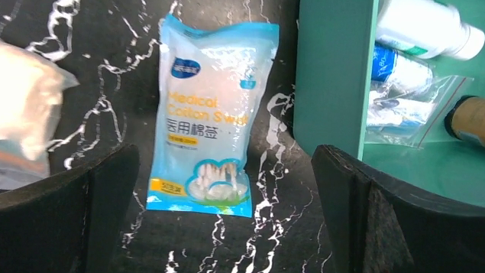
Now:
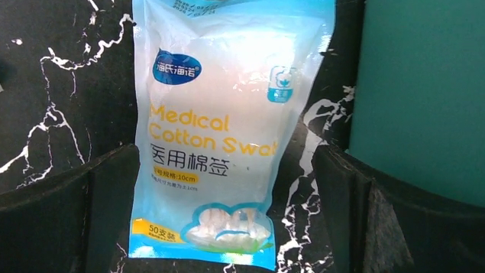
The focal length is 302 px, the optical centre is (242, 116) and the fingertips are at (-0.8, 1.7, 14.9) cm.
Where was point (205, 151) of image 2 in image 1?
[202, 122]
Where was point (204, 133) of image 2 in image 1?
[202, 109]
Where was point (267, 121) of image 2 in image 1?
[241, 101]
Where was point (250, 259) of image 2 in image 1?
[233, 211]
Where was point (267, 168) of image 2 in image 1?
[242, 134]
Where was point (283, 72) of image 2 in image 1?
[249, 70]
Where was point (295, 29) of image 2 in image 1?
[255, 45]
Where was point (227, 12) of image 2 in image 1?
[216, 36]
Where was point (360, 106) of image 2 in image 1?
[300, 97]
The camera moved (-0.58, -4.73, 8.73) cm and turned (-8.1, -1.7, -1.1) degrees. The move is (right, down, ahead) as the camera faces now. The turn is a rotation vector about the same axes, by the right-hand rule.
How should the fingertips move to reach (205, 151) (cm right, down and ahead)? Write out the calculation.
Match in image 1: (202, 122)
Lens distortion: small
Corrected for the turn = (202, 122) rotated by (8.1, 1.7, 1.1) degrees = (211, 78)
Parallax in y = 78 − 151 = -73 px
Pixels from centre = 78 − 116 = -38 px
Depth = (focal length × move down − pixels from centre × move ahead) / parallax = (302 × (-4.73) − (-38) × 8.73) / (-73) = (-1428.46 − (-331.74)) / (-73) = -1096.72 / (-73) = 15.0 cm
Right of the camera = (x − centre x) × depth / focal length = (205 − 242) × 15.0 / 302 = -1.8 cm
Down from the camera = (y − centre y) × depth / focal length = (151 − 116) × 15.0 / 302 = 1.7 cm
From the fingertips = (right, down, depth) − fingertips = (-1.8, 1.7, 15.0) − (-0.8, 1.7, 14.9) = (-1.0, 0.0, 0.1) cm
Is that point where the fingertips would close? yes
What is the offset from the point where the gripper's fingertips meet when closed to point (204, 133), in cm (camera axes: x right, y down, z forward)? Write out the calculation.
Match in image 1: (202, 109)
Lens distortion: small
Corrected for the turn = (202, 109) rotated by (8.1, 1.7, 1.1) degrees = (211, 65)
Parallax in y = 65 − 133 = -68 px
Pixels from centre = 65 − 116 = -51 px
Depth = (focal length × move down − pixels from centre × move ahead) / parallax = (302 × (-4.73) − (-51) × 8.73) / (-68) = (-1428.46 − (-445.23)) / (-68) = -983.23 / (-68) = 14.5 cm
Right of the camera = (x − centre x) × depth / focal length = (204 − 242) × 14.5 / 302 = -1.8 cm
Down from the camera = (y − centre y) × depth / focal length = (133 − 116) × 14.5 / 302 = 0.8 cm
From the fingertips = (right, down, depth) − fingertips = (-1.8, 0.8, 14.5) − (-0.8, 1.7, 14.9) = (-1.0, -0.9, -0.4) cm
Is that point where the fingertips would close? yes
